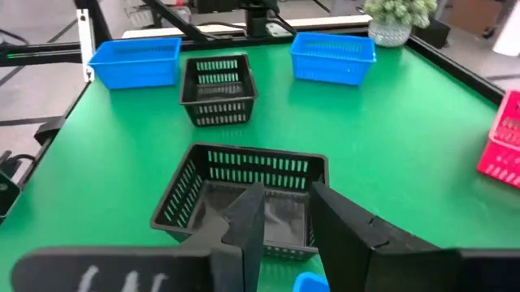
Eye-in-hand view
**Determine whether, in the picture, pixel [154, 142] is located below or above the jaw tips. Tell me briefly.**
In the picture, pixel [154, 142] is above the jaw tips.

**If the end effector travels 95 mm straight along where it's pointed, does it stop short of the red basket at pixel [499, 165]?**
yes

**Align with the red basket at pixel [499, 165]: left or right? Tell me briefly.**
Hmm, right.

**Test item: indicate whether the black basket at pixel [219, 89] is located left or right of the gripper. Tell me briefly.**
Hmm, left.

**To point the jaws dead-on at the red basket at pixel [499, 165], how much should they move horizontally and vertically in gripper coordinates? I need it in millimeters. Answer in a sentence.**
The gripper should go 268 mm right and 70 mm down.

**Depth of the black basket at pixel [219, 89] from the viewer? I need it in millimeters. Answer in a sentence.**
It's about 477 mm away.

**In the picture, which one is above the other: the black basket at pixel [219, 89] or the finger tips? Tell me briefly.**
In the picture, the black basket at pixel [219, 89] is above the finger tips.

